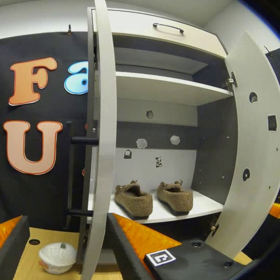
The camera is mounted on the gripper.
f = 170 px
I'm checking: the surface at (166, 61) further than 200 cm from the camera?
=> no
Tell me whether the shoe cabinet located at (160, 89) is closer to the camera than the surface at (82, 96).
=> yes
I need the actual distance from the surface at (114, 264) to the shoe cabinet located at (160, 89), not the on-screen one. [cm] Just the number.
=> 70.8
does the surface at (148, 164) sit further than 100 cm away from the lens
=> no
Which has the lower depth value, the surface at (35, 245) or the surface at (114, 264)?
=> surface at (114, 264)
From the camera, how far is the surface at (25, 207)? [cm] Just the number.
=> 66.0
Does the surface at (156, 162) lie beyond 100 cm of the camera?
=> no
